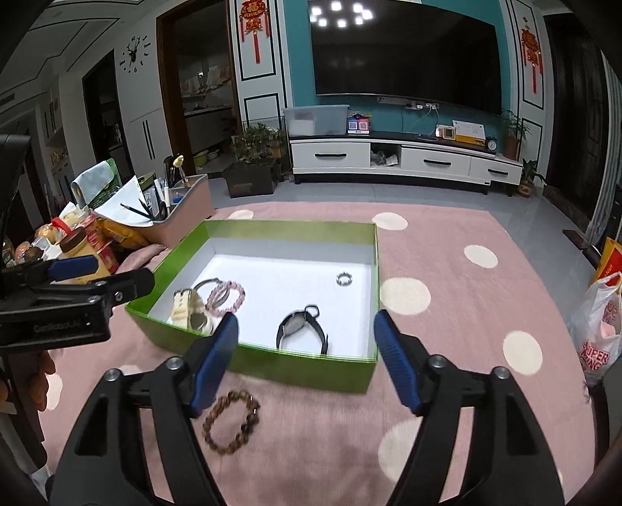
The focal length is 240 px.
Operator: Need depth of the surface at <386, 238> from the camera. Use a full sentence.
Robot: The camera's distance to the surface at <386, 238> comes out to 41.5 cm.
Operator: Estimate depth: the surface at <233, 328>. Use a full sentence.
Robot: Along the camera's viewing axis, the surface at <233, 328> is 10.6 cm out.
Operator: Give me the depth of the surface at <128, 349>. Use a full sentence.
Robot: From the viewpoint of this photo, the surface at <128, 349> is 24.7 cm away.
